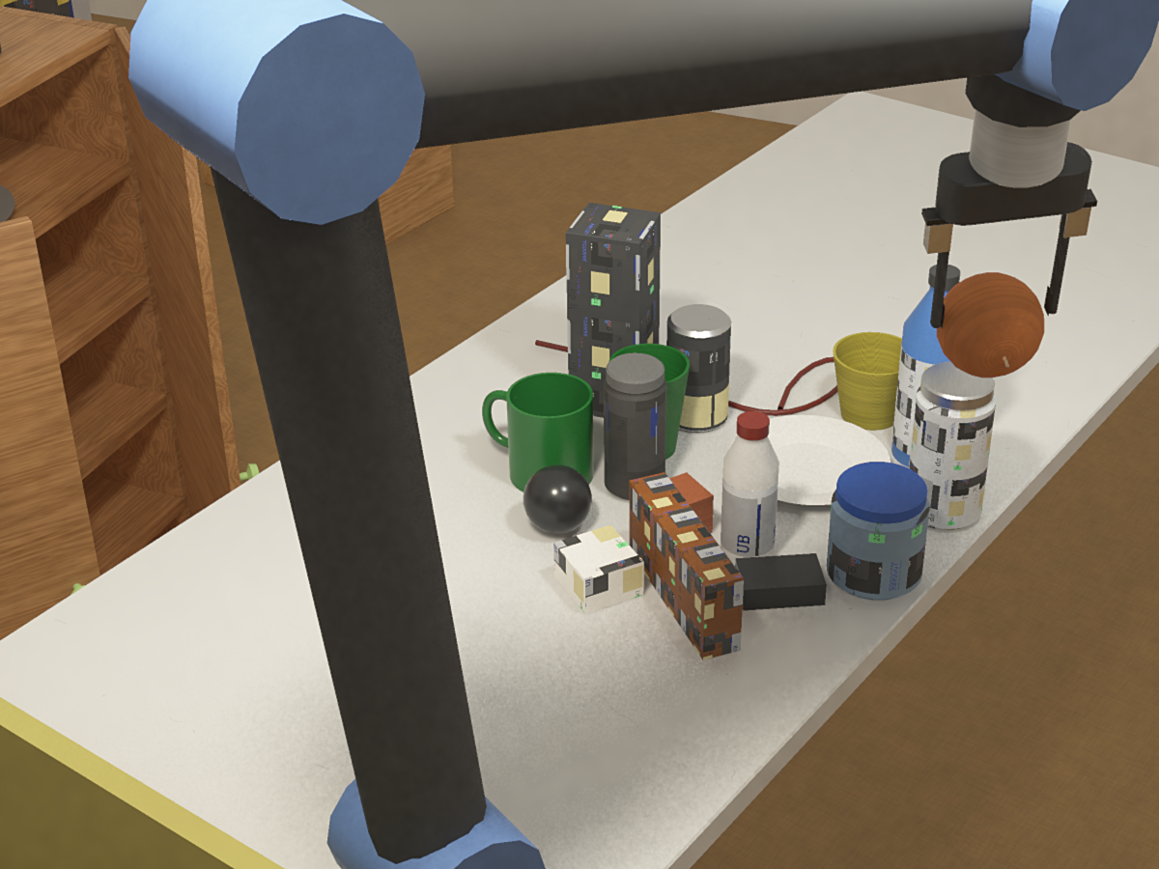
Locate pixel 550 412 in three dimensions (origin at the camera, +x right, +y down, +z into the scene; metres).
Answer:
(-0.030, -0.022, 1.895)

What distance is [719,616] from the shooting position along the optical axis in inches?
63.73

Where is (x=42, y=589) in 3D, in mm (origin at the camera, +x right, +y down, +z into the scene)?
(-623, 180, 2158)

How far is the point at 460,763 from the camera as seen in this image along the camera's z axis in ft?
4.046

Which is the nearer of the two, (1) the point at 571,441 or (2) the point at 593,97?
(2) the point at 593,97

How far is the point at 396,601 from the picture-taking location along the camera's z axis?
1.127 m

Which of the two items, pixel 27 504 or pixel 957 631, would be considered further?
pixel 957 631

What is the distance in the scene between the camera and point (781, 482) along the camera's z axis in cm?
186.3

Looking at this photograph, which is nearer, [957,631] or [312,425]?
[312,425]

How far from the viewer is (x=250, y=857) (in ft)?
4.109

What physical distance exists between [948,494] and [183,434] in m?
1.298

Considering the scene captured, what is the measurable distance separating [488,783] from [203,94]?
2.492 ft

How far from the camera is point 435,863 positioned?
1254 mm

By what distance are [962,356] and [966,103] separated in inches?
114.86

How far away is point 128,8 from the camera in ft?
16.547

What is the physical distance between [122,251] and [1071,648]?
150.6cm

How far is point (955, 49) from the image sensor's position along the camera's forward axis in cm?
117.1
